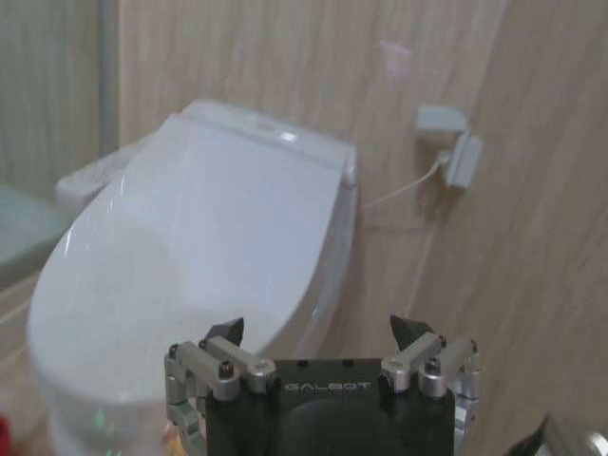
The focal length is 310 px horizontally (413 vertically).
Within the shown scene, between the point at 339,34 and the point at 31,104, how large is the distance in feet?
2.721

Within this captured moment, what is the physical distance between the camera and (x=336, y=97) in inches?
33.30

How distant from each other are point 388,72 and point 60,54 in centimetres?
89.7

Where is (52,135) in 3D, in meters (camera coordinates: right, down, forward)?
(-0.738, -0.208, 0.882)

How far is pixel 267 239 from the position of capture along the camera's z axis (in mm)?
501

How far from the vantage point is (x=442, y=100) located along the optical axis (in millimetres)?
779

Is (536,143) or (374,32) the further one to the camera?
(374,32)

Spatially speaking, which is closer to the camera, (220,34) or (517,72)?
(517,72)

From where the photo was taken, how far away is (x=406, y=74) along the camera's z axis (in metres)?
0.792

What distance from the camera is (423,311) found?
825mm

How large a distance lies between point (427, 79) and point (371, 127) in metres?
0.162

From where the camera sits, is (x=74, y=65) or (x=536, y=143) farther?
(x=74, y=65)

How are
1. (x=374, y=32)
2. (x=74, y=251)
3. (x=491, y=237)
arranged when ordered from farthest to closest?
(x=374, y=32), (x=491, y=237), (x=74, y=251)

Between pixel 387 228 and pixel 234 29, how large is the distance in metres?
0.598

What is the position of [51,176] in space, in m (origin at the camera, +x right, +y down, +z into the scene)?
(-0.772, -0.125, 0.918)

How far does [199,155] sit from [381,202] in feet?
1.643

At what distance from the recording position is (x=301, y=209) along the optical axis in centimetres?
53.1

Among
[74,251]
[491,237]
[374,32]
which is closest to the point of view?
[74,251]

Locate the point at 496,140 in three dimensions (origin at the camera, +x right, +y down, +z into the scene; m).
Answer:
(0.379, -0.137, 0.611)

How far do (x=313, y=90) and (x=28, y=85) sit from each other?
0.749m

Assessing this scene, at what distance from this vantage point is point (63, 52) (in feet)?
2.771

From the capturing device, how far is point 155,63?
2.945ft

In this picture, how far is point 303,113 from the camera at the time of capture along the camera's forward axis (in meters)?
0.873
